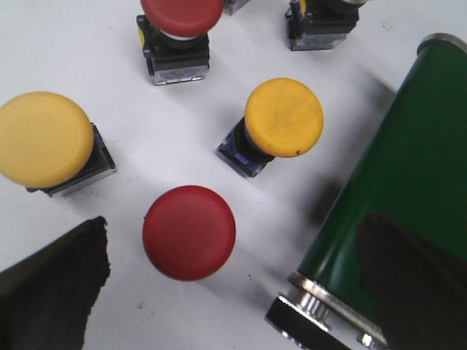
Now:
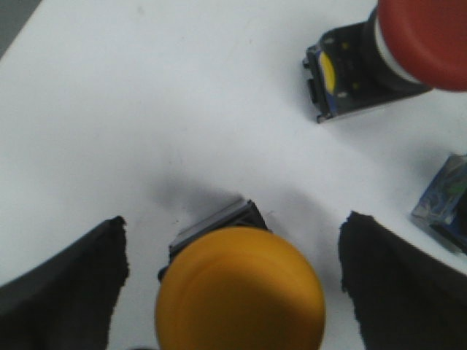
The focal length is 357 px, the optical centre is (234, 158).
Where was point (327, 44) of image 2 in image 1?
[139, 21]
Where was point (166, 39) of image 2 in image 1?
[48, 19]
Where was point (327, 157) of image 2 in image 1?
[160, 108]
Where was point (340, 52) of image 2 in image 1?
[147, 27]
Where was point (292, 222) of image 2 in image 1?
[131, 150]
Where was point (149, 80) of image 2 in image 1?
[33, 45]
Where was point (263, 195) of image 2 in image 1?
[111, 130]
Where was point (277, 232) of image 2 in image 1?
[119, 156]
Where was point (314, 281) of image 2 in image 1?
[87, 122]
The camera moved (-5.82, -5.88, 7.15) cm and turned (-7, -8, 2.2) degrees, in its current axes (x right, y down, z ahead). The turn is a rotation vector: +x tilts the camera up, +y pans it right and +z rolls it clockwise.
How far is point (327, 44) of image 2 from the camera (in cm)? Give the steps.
Match in image 1: (139, 21)
Lens distortion: small
Corrected for the turn = (139, 21) rotated by (7, 8, -2.2) degrees = (181, -24)
Shift in x = 181 - 327 = -146 px
Pixels from centre = 181 - 234 = -53 px
Depth = (focal length · move right - pixels from centre · move ahead) / shift = (357 · (-5.82) - (-53) · 7.15) / (-146) = (-2077.74 - (-378.95)) / (-146) = -1698.79 / (-146) = 11.6 cm
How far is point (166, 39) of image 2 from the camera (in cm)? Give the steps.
Match in image 1: (48, 19)
Lens distortion: small
Corrected for the turn = (48, 19) rotated by (7, 8, -2.2) degrees = (94, -17)
Shift in x = 94 - 166 = -72 px
Pixels from centre = 94 - 234 = -140 px
Depth = (focal length · move right - pixels from centre · move ahead) / shift = (357 · (-5.82) - (-140) · 7.15) / (-72) = (-2077.74 - (-1001)) / (-72) = -1076.74 / (-72) = 15.0 cm
